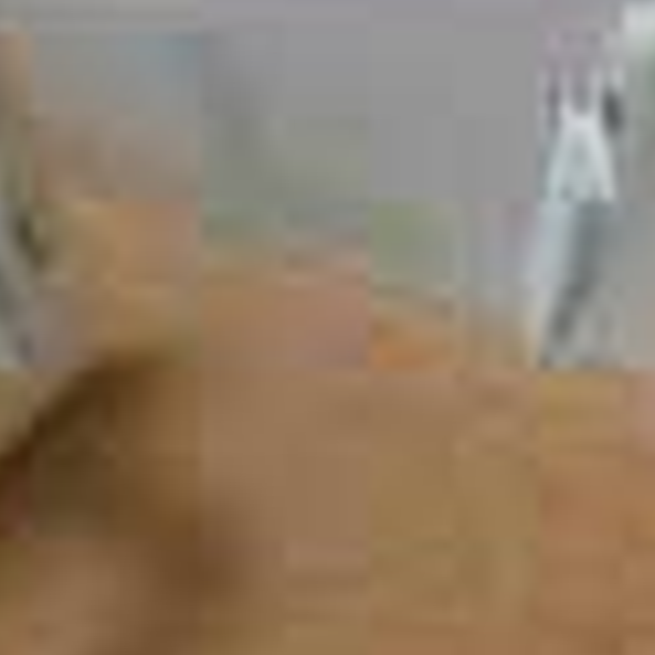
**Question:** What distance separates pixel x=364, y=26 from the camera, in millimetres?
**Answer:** Around 390 mm.

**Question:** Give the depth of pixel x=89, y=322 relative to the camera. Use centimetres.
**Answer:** Pixel x=89, y=322 sits about 46.7 cm away.

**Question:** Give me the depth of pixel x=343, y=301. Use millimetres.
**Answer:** Approximately 492 mm.

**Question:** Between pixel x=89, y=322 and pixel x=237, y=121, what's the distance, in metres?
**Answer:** 0.105 m or so.

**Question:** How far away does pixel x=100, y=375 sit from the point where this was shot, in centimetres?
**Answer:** Its depth is about 48.3 cm.

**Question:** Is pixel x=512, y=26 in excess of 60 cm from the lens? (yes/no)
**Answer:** no

